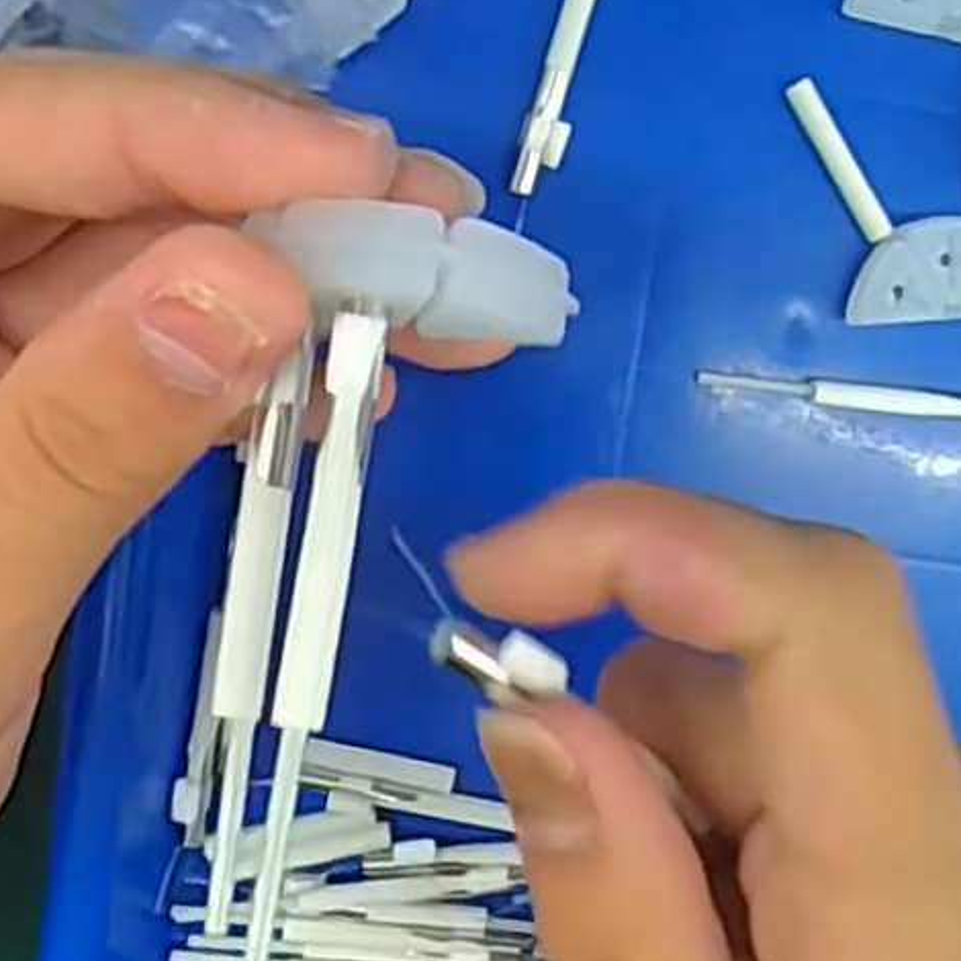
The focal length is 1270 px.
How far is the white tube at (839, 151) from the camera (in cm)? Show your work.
Edges: (794, 81), (883, 240)
Physical size ≈ 3.5 cm
Size in the image = √((883 - 794)² + (240 - 81)²) = 182 px
Depth = focal length × physical size / size in the image = 1270 × 3.5 / 182 = 24.4 cm
